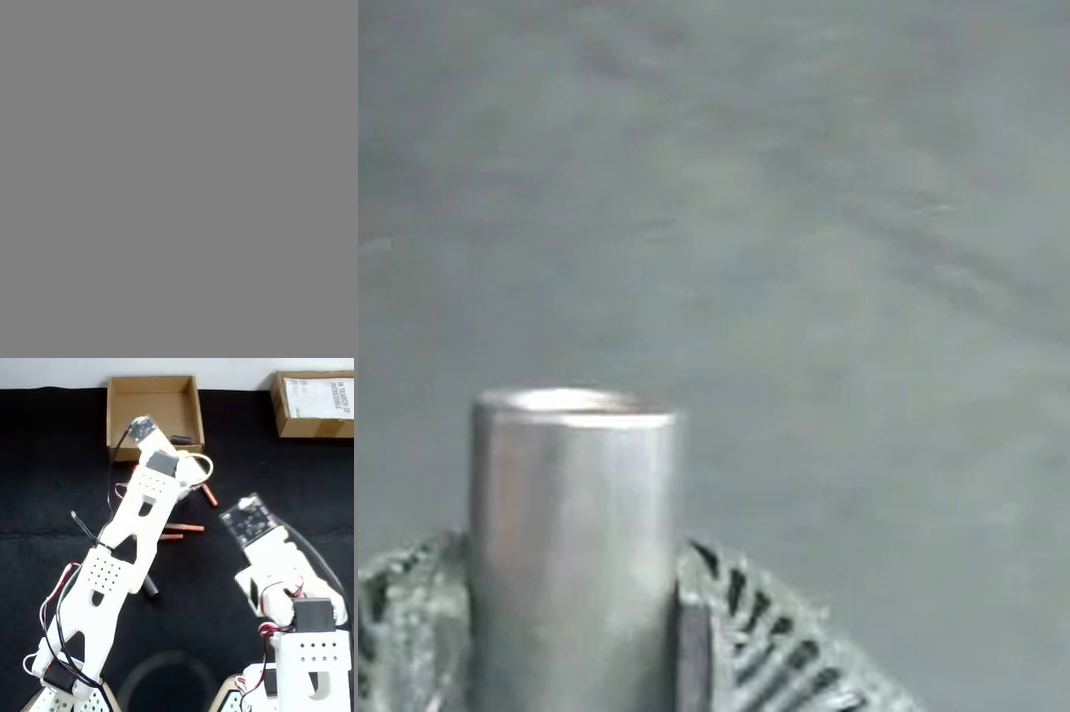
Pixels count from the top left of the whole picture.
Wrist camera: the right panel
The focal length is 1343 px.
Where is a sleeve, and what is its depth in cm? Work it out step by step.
Location: (576, 485)
Edge pixels: (473, 606), (674, 612)
Span in pixels = sqrt((674 - 473)^2 + (612 - 606)^2) = 201 px
True span: about 1.8 cm
Distance from the camera = focal length * true span / span in pixels = 1343 * 1.8 / 201 = 12.0 cm
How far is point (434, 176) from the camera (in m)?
0.25
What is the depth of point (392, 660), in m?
0.11
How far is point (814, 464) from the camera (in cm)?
26.5
